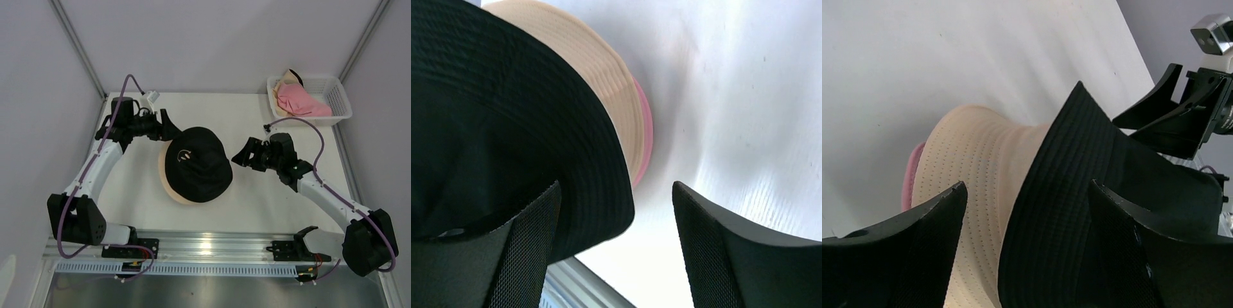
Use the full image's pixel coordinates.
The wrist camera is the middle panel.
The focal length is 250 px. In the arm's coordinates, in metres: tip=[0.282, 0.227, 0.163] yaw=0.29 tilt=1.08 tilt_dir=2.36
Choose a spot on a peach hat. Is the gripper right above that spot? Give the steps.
Peach hat: at (603, 77)
Going straight down, the gripper lands at: (718, 171)
Offset right in the picture ~ -0.064 m
Offset up in the picture ~ 0.087 m
Picture right, in the arm's axes = (cos(yaw), sin(yaw)) = (cos(0.29), sin(0.29)) = (0.958, 0.286)
Picture up, in the arm's axes = (-sin(yaw), cos(yaw)) = (-0.286, 0.958)
Move = offset right * picture right + offset up * picture up = -0.064 * (0.958, 0.286) + 0.087 * (-0.286, 0.958) = (-0.086, 0.065) m
New position = tip + move = (0.282, 0.227) + (-0.086, 0.065) = (0.196, 0.292) m
Distance to move = sqrt((-0.086)**2 + 0.065**2) = 0.108 m
Lined up (within 0.02 m)? 0.108 >= 0.02, so no
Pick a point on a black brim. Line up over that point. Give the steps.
Black brim: at (507, 115)
Going straight down, the gripper lands at: (718, 171)
Offset right in the picture ~ -0.051 m
Offset up in the picture ~ 0.041 m
Picture right, in the arm's axes = (cos(yaw), sin(yaw)) = (cos(0.29), sin(0.29)) = (0.958, 0.286)
Picture up, in the arm's axes = (-sin(yaw), cos(yaw)) = (-0.286, 0.958)
Move = offset right * picture right + offset up * picture up = -0.051 * (0.958, 0.286) + 0.041 * (-0.286, 0.958) = (-0.061, 0.025) m
New position = tip + move = (0.282, 0.227) + (-0.061, 0.025) = (0.221, 0.252) m
Distance to move = sqrt((-0.061)**2 + 0.025**2) = 0.066 m
Lined up before moving (within 0.02 m)? 0.066 >= 0.02, so no
